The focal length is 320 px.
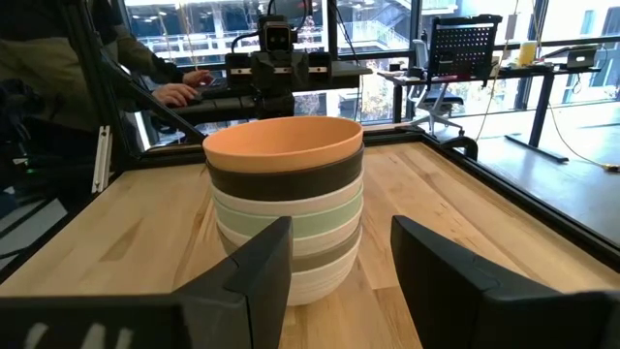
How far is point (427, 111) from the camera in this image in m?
3.628

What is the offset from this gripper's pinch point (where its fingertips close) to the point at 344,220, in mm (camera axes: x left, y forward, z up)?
(-15, 165, -21)

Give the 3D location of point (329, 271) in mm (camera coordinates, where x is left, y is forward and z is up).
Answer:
(-13, 291, -89)

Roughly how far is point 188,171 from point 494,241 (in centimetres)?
61.8

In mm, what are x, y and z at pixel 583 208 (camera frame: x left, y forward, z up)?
(-1819, 2116, -230)

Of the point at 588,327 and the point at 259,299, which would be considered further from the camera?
the point at 259,299

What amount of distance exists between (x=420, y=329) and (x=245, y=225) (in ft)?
0.653

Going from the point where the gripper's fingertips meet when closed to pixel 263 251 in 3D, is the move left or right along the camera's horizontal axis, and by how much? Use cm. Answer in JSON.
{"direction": "left", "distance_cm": 2.3}

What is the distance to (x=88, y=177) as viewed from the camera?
0.739 meters

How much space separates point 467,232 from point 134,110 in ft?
2.407

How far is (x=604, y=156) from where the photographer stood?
2878 millimetres

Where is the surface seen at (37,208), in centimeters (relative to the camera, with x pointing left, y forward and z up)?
(223.5, 250.6, -27.3)

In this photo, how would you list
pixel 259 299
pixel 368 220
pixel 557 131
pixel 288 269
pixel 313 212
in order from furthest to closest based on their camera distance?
1. pixel 557 131
2. pixel 368 220
3. pixel 313 212
4. pixel 288 269
5. pixel 259 299

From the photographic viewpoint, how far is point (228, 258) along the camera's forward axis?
7.3 cm

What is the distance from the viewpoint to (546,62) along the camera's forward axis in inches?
106.15

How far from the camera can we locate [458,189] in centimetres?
56.3

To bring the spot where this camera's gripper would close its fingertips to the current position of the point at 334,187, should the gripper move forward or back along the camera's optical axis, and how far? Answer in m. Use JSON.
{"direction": "forward", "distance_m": 0.147}

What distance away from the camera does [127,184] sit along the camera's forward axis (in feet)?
2.188

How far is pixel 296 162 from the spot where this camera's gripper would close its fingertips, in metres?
0.132

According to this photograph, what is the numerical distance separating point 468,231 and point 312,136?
26.9 centimetres

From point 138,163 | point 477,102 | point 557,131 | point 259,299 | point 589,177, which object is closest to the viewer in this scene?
point 259,299

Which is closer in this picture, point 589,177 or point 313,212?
point 313,212

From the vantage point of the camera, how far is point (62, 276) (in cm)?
40.0

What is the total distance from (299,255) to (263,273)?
8.21 inches

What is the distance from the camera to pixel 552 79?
2892mm

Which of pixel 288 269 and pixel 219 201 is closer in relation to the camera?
pixel 288 269

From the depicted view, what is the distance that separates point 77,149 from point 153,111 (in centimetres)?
26.2
